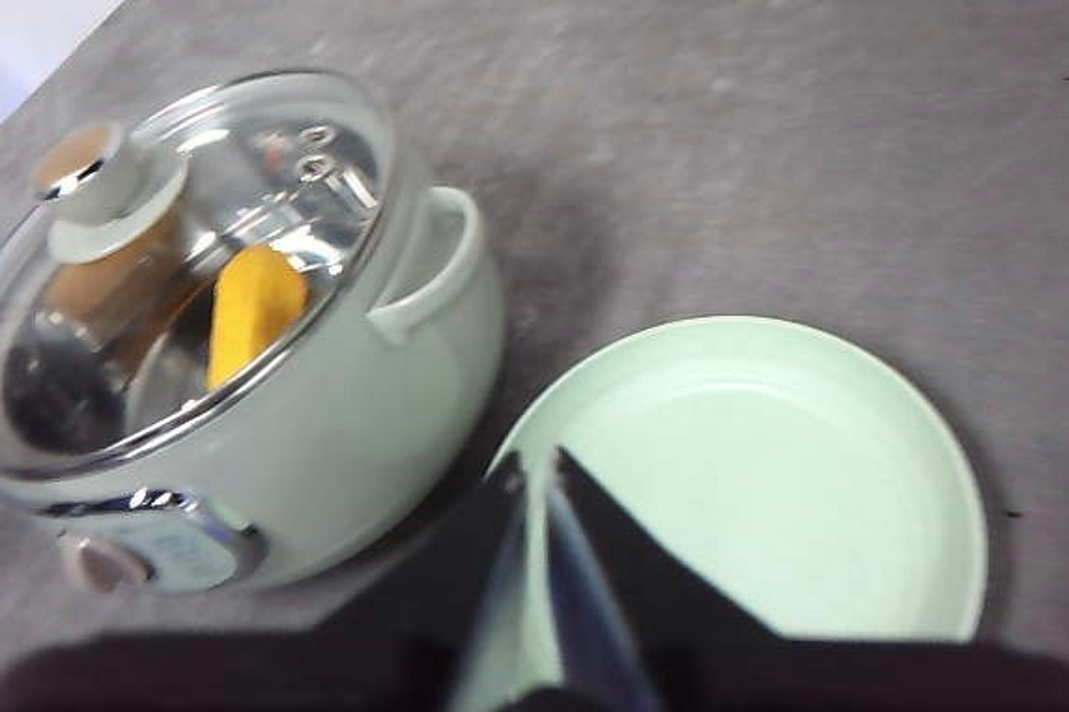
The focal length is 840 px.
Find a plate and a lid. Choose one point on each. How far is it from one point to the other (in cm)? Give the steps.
Plate: at (770, 451), depth ≈ 36.0 cm
Lid: at (77, 361), depth ≈ 42.5 cm
Gap across the image ≈ 33.2 cm
Depth gap = 42.5 − 36.0 = 6.5 cm
Distance = √(gap across the image² + depth gap²) = √(33.2² + 6.5²) = 33.8 cm
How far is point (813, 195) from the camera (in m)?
0.444
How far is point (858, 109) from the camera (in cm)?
46.9
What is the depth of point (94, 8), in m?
1.185
